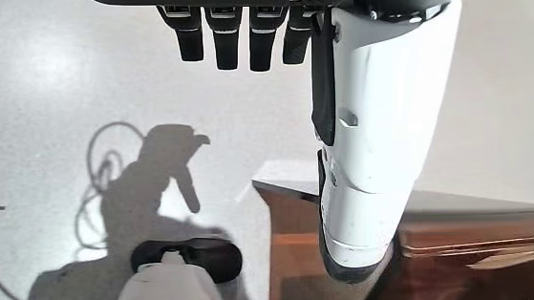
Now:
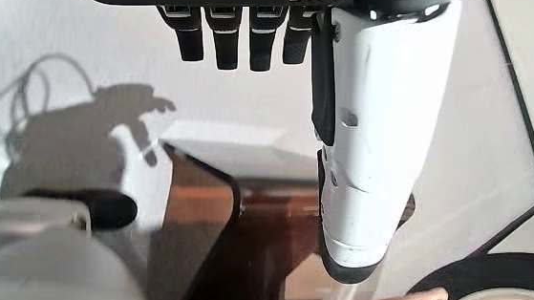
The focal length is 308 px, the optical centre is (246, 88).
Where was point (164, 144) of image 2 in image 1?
[257, 188]
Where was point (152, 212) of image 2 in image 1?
[257, 264]
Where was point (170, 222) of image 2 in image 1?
[276, 274]
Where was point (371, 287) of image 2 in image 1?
out of view
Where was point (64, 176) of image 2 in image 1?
[169, 228]
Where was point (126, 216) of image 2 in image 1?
[233, 268]
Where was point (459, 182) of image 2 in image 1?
out of view
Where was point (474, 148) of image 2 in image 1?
out of view
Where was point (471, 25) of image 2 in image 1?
out of view
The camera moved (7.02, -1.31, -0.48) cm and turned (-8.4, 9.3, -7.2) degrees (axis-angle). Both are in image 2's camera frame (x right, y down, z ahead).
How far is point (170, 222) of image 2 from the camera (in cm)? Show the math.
Same point in image 1: (276, 274)
Lens distortion: small
Corrected for the turn = (276, 274) rotated by (8.4, -9.3, 7.2) degrees = (206, 217)
Disparity in x = 206 - 170 = 36 px
Pixels from centre = 206 - 246 = -40 px
Depth = (focal length * move right - pixels from centre * move ahead) / disparity = (308 * 7.02 - (-40) * (-0.48)) / 36 = (2162.16 - 19.2) / 36 = 2142.96 / 36 = 59.5 cm
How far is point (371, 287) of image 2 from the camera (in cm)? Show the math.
Same point in image 1: out of view, so can't triangulate
Estimated depth ~ 80.4 cm
